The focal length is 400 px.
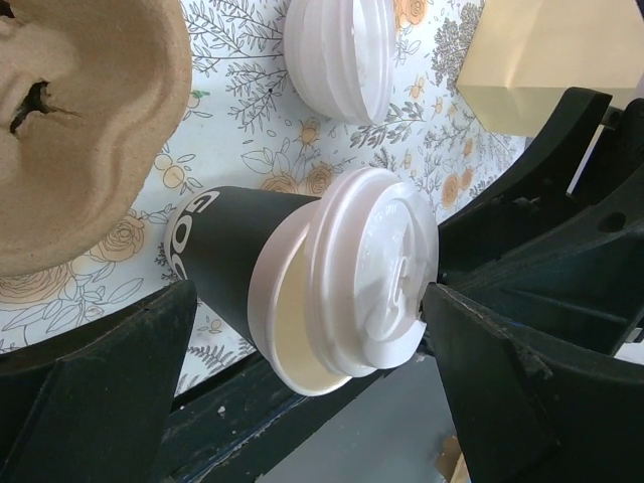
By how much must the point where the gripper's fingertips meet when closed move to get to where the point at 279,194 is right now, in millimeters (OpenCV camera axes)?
(-15, -42, 38)

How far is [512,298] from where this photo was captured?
0.17 metres

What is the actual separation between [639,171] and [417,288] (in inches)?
3.69

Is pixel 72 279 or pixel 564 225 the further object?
pixel 72 279

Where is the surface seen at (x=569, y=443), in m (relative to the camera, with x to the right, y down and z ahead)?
(0.044, 0.034, 0.067)

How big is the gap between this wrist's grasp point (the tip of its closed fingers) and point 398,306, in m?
0.04

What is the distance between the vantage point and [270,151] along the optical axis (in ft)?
0.84

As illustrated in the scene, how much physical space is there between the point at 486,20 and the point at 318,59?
0.28 metres

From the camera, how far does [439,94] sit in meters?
0.38

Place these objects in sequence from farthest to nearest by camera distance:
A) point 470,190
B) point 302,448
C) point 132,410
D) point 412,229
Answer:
1. point 470,190
2. point 302,448
3. point 412,229
4. point 132,410

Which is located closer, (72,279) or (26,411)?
(26,411)

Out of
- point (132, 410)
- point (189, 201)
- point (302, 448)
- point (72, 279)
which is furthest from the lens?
point (302, 448)

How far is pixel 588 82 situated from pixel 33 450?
41.3 centimetres

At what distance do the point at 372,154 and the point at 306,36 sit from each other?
0.451 ft

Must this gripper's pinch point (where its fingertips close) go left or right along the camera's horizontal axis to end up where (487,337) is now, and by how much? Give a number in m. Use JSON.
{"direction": "right", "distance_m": 0.044}

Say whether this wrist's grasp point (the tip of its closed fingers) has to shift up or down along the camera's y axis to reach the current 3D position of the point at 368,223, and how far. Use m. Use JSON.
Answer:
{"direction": "up", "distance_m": 0.025}

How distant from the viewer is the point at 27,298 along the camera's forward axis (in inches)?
7.03

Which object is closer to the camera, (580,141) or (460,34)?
(580,141)

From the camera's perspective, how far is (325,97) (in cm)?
22.4

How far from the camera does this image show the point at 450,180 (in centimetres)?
44.8

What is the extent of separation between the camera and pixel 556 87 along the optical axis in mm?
339

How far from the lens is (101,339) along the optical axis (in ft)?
0.29

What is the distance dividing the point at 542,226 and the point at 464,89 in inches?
9.88

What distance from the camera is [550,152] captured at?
0.19 meters

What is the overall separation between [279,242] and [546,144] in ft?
0.47

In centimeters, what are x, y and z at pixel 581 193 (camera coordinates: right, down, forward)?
(13.3, -2.6, 19.4)

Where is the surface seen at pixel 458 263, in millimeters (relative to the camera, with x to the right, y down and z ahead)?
(78, 10, 214)
